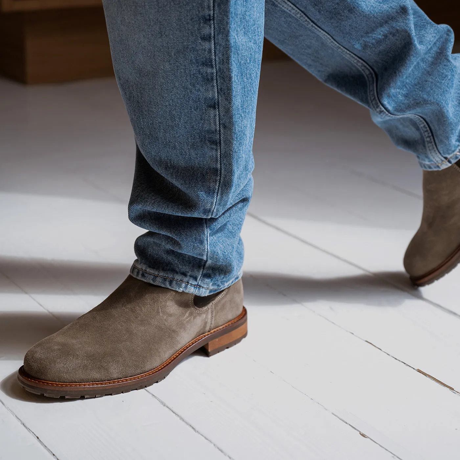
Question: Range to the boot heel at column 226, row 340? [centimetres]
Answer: Maybe 119cm.

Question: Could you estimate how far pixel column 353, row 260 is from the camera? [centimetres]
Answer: Roughly 146cm.

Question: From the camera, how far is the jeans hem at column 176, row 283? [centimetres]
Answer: The camera is 113cm from the jeans hem at column 176, row 283.

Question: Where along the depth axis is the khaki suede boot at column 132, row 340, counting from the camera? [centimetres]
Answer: Somewhere near 111cm.

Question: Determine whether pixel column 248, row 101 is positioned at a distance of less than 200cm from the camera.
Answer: Yes

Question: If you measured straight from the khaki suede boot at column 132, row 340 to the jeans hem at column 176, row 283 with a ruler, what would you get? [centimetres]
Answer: About 8cm apart.

